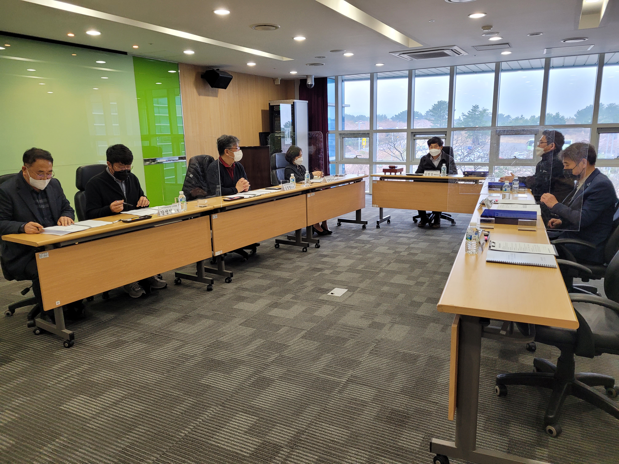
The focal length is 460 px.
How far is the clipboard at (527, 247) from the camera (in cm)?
238.8
